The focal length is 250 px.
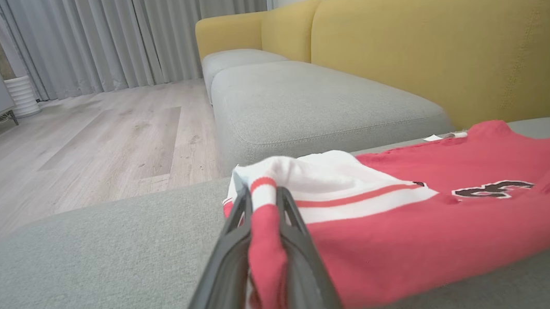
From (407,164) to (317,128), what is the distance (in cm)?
26.7

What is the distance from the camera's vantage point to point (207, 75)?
5.948 ft

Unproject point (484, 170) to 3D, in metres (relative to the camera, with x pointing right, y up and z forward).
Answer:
(0.231, -0.018, 0.281)

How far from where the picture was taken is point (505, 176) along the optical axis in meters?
0.262

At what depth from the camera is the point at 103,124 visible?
6.036 feet

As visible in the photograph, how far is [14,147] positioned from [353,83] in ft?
7.026

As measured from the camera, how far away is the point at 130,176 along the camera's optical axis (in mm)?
1115

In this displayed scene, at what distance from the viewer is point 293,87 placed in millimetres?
818

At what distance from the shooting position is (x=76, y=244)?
245 mm

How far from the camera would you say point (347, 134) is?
566 millimetres

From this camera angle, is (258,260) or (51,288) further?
(51,288)

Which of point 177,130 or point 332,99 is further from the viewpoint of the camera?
point 177,130

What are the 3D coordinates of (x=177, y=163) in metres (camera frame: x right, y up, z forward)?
(-0.472, -0.045, 1.198)

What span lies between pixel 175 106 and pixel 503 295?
2272mm

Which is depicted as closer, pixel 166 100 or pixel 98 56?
pixel 166 100

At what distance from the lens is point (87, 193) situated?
3.285 ft

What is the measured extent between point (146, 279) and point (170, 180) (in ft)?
3.047
